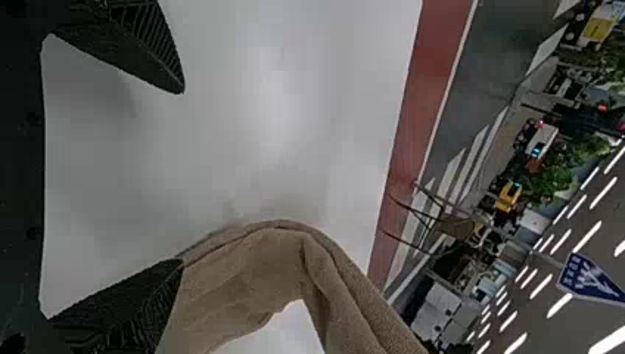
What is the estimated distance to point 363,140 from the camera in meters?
0.414

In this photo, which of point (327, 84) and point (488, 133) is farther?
point (488, 133)

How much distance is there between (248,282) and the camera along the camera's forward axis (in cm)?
29.7

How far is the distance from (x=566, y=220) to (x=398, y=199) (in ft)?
25.045

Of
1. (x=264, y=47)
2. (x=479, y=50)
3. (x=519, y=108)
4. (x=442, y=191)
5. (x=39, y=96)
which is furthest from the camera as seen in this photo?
(x=519, y=108)

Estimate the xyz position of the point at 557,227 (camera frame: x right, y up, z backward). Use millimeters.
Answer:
(6604, -1408, -8507)

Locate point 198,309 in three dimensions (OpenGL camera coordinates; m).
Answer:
(-0.108, -0.125, -0.299)

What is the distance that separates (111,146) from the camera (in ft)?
0.604

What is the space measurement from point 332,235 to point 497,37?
385.4cm

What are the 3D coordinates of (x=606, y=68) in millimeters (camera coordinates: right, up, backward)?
(6027, 2197, -6490)

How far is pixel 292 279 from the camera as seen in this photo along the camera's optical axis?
0.285 meters

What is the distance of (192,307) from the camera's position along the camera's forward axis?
0.958 feet

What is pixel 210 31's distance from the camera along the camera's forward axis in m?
0.195

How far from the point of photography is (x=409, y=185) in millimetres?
3535

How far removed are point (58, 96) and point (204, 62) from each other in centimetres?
8.0

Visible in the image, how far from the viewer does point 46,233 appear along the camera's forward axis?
180 millimetres

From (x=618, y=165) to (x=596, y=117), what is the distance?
3017 millimetres

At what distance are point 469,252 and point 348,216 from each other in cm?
838.8

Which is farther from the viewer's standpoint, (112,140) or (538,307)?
(538,307)

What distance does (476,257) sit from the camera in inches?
304.06

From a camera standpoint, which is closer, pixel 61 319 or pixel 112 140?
pixel 61 319

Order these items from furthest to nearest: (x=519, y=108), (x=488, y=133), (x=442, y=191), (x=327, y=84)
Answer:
(x=519, y=108) → (x=488, y=133) → (x=442, y=191) → (x=327, y=84)
